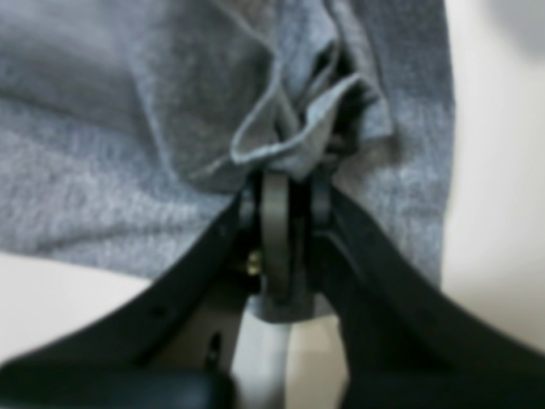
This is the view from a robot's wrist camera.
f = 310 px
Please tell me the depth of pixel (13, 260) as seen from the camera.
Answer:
Maybe 124mm.
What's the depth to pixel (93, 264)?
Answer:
Close to 128mm.
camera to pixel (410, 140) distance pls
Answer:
127mm.
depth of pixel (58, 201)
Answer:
Pixel (58, 201) sits about 129mm away.
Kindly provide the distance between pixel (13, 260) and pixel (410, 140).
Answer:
Approximately 164mm.
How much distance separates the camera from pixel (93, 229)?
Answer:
128mm from the camera.
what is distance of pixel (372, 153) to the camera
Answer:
121mm.
